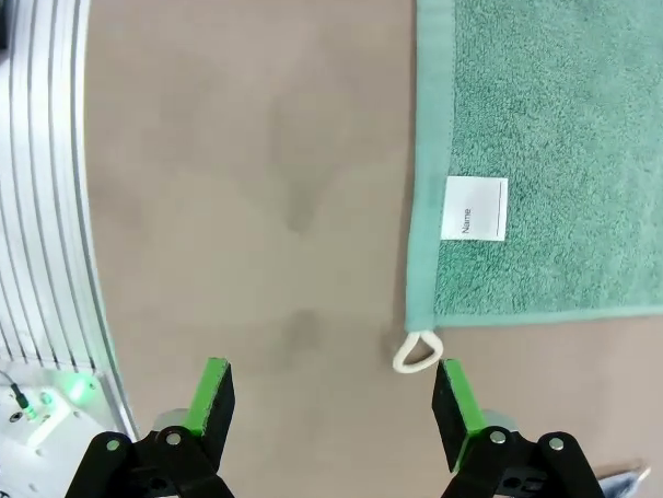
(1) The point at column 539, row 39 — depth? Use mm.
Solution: approx. 163 millimeters
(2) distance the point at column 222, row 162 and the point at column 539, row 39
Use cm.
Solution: approx. 17.2 centimeters
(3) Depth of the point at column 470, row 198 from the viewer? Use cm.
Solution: approx. 18.8 centimeters
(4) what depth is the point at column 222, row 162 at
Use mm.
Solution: approx. 184 millimeters
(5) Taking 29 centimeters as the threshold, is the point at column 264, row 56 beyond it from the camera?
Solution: no
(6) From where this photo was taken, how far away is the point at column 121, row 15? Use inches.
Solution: approx. 6.3 inches
